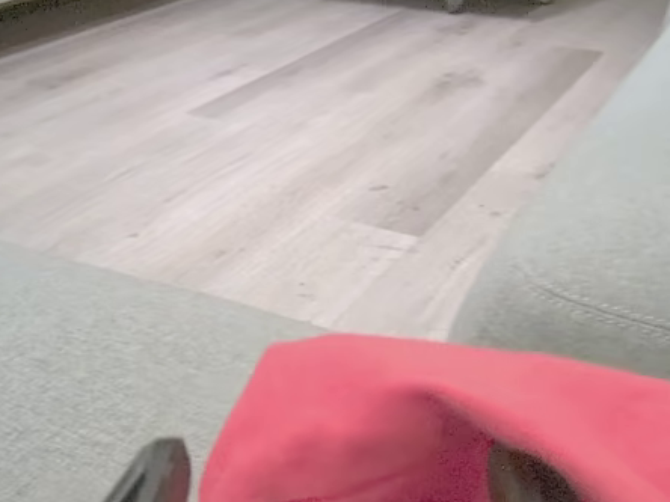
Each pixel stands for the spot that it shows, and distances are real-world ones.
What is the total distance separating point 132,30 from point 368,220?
57.83 inches

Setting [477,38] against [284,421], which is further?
[477,38]

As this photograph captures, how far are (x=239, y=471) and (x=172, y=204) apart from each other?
4.290ft

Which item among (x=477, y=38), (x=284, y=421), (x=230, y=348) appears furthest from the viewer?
(x=477, y=38)

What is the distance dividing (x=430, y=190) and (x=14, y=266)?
1.05 meters

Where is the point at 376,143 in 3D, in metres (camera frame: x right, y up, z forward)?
(0.084, 0.212, 1.591)

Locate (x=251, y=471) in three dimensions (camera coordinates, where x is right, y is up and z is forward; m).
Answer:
(-0.012, -0.032, 0.105)

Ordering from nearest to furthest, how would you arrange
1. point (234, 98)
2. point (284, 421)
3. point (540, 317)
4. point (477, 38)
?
point (284, 421)
point (540, 317)
point (234, 98)
point (477, 38)

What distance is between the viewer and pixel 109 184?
4.814 feet

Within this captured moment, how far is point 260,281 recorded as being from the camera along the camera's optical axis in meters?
1.15

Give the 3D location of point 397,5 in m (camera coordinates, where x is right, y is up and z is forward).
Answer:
(0.204, 0.790, 2.644)

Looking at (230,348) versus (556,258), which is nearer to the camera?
(230,348)

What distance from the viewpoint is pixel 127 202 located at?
1395mm

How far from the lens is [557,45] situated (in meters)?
2.18

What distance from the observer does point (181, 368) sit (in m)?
0.32

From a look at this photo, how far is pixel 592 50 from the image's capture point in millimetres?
2149

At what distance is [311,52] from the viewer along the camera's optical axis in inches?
86.48

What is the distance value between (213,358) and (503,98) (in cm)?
159.5

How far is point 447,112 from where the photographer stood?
1.75 m

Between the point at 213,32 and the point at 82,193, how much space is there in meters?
1.11

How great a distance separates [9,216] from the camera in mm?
1360

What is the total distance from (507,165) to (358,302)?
549 mm

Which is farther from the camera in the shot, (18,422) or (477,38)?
(477,38)
